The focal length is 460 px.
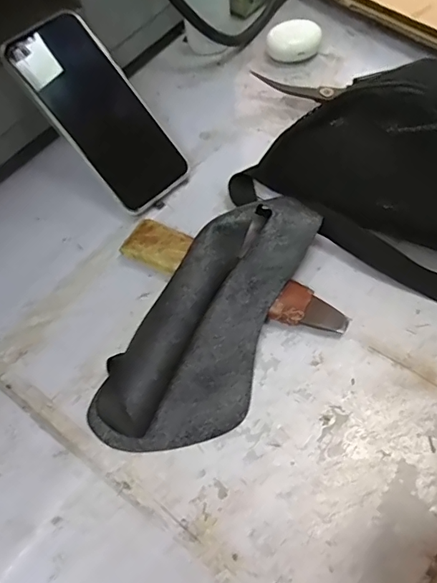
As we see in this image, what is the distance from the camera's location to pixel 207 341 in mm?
341

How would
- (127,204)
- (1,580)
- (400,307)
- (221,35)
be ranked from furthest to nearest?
(221,35) → (127,204) → (400,307) → (1,580)

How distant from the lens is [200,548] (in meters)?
0.28

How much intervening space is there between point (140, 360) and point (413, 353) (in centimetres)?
19.8

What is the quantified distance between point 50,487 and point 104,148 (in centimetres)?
27.4

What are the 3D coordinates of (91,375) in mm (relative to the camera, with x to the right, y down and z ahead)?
(-95, 63, 348)

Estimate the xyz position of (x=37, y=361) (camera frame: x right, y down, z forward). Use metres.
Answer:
(-0.138, 0.054, 0.356)

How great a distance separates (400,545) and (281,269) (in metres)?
0.20

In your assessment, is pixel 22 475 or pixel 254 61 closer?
pixel 22 475

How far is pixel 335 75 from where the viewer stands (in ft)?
1.61

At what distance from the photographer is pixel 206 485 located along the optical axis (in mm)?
301

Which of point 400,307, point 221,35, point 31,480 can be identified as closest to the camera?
point 31,480

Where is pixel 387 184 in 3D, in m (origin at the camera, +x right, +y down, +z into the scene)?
(0.139, -0.087, 0.380)

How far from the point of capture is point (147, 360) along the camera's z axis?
1.052ft

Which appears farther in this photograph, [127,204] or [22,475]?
[127,204]

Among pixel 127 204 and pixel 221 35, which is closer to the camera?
pixel 127 204

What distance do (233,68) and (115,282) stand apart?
0.28 metres

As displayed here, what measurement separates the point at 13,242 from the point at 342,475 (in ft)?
1.08

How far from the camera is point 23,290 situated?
0.39 meters

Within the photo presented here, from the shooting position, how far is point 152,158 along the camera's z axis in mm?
419

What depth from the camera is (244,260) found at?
35.6 cm

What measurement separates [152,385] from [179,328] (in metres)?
0.04

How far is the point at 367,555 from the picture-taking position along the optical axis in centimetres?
27.2
